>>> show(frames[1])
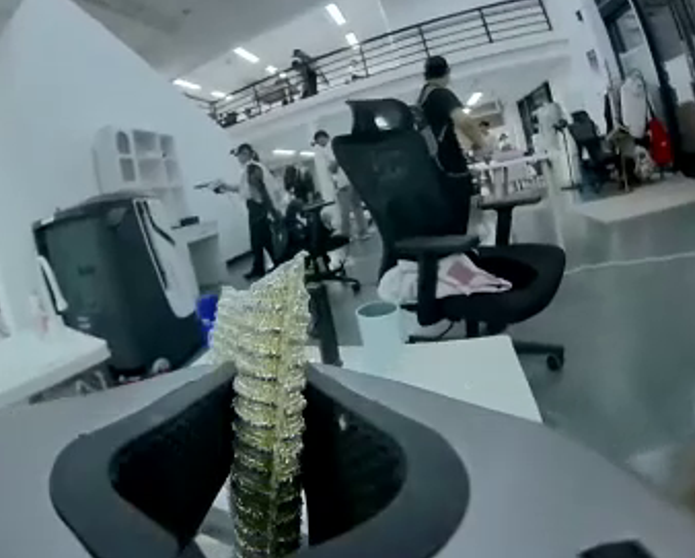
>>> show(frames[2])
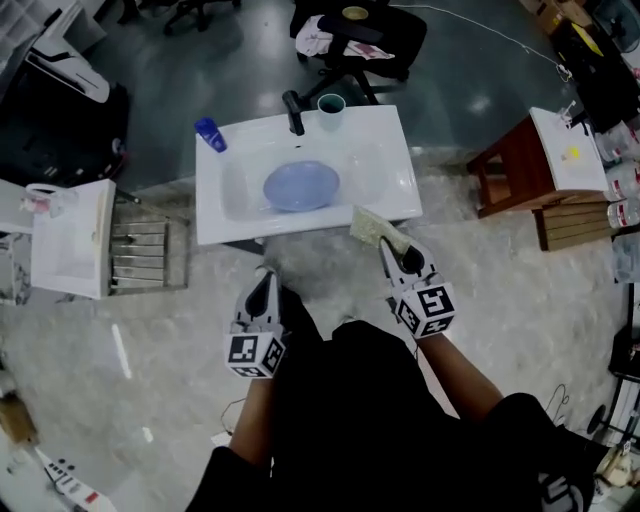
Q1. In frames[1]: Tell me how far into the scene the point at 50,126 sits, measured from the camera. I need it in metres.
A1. 1.55 m

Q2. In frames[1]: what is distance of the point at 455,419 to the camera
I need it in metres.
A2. 0.08 m

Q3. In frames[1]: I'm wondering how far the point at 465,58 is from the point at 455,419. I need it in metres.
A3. 5.98 m

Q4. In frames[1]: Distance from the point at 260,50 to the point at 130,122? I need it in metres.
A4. 4.08 m

